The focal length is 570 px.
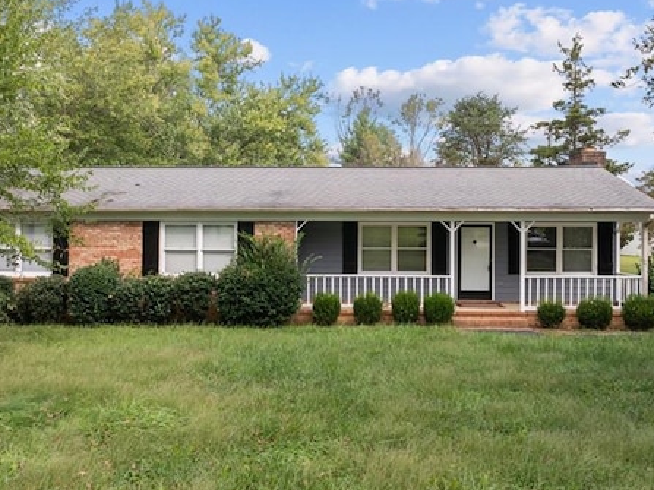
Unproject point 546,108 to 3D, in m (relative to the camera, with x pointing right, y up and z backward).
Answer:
(13.31, 8.28, -34.51)

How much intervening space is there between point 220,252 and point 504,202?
6.66 metres

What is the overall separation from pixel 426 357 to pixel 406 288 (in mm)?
4495

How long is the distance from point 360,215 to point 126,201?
5509 millimetres

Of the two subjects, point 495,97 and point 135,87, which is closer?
point 135,87

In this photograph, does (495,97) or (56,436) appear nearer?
(56,436)

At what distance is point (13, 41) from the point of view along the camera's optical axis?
808 centimetres

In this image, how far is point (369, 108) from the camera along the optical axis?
43.1m

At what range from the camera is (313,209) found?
12.8 meters

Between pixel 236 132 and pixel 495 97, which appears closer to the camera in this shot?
pixel 236 132

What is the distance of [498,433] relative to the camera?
5177 mm

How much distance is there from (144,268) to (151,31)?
23.6 metres

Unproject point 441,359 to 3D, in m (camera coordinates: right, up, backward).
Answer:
(1.69, -1.69, -8.53)

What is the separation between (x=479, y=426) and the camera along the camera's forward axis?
17.6 ft

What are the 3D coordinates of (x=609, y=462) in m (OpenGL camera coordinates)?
(2.16, -1.67, -4.47)

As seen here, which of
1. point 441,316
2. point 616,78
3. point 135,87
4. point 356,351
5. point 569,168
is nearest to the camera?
point 616,78

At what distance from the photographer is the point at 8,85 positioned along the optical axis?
27.0ft

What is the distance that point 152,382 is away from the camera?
6841mm

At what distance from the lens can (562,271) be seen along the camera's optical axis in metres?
13.9

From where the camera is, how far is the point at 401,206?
12.9 metres

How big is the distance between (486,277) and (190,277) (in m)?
7.22

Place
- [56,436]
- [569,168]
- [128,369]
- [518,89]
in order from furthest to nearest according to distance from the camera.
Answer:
[518,89] → [569,168] → [128,369] → [56,436]

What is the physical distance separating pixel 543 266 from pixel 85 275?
1060cm
